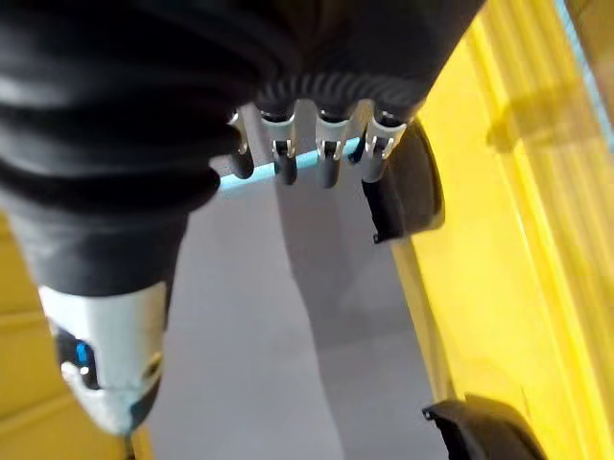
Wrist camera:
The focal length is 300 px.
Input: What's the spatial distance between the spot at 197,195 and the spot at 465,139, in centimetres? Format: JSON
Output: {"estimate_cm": 25.8}
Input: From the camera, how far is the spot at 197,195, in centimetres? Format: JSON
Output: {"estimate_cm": 6.4}
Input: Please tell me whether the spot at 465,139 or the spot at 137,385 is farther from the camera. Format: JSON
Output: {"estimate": "spot at 465,139"}
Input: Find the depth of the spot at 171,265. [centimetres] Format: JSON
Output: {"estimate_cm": 7.8}
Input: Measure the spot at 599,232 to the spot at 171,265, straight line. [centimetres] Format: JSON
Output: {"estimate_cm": 24.1}
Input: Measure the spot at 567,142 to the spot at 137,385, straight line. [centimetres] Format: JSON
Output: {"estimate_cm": 25.5}
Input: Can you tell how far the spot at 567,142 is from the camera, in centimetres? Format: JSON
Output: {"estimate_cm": 18.6}
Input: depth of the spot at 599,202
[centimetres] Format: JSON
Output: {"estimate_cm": 18.1}
